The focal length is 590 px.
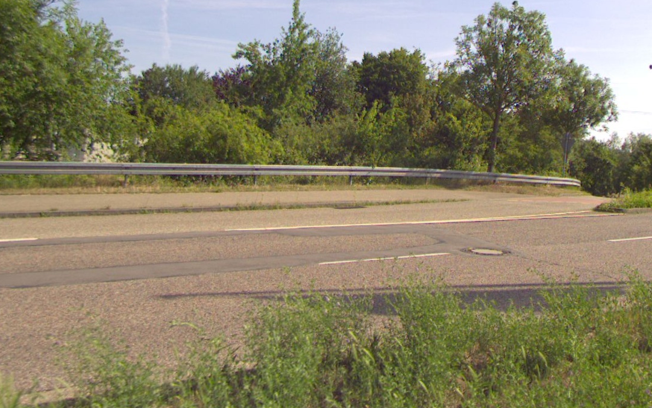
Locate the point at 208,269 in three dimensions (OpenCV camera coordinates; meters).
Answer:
(-1.27, 0.67, 6.55)

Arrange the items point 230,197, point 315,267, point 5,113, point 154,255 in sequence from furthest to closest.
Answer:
point 5,113, point 230,197, point 154,255, point 315,267

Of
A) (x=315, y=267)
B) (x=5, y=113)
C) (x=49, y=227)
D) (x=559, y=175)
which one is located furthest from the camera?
(x=559, y=175)

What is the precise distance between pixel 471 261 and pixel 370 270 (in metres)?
1.47

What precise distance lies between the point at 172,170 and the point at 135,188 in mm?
2942

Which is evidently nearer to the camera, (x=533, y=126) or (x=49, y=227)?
(x=49, y=227)

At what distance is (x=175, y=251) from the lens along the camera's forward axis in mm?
7825

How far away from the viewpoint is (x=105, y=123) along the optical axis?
822 inches

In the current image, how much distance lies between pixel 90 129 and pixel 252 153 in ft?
18.5

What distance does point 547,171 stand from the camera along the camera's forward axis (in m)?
32.6

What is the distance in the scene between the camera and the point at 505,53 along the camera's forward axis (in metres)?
24.3

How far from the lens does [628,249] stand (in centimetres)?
878

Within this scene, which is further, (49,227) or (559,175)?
(559,175)

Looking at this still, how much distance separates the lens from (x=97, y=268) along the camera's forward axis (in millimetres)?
6564

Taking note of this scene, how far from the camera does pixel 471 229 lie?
35.4 feet

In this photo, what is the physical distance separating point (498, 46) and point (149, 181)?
16.9m

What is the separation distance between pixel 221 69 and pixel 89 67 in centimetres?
2323

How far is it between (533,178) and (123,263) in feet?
79.3

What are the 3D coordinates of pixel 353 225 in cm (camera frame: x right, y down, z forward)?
(51, 38, 1087)

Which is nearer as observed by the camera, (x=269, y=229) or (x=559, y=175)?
(x=269, y=229)

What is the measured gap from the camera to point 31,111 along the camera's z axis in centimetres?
1912

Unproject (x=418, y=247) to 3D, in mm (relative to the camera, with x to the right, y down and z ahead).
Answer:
(1339, 606, 8552)

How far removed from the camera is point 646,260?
7.74m
